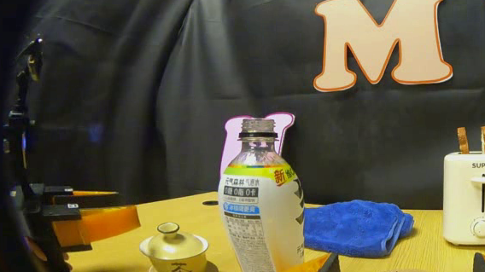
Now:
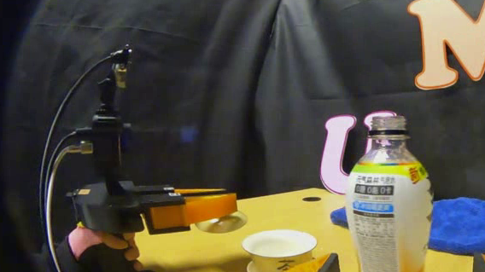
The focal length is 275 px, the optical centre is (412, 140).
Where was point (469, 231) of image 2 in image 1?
[363, 233]
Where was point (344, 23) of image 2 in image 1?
[251, 21]
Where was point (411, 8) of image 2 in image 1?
[318, 8]
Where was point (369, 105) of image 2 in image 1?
[268, 106]
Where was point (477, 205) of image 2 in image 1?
[371, 208]
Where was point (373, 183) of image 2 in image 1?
[239, 185]
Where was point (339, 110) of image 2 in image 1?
[239, 110]
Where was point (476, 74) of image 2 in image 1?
[374, 77]
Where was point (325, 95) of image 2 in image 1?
[226, 95]
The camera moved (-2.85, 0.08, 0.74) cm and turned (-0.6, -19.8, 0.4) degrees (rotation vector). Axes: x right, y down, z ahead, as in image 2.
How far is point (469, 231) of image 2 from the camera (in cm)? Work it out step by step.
Same point in image 1: (363, 233)
Lens distortion: too large to triangulate
Depth: about 49.3 cm
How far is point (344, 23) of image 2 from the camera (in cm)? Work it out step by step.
Same point in image 1: (251, 21)
Lens distortion: too large to triangulate
Depth: about 108.9 cm
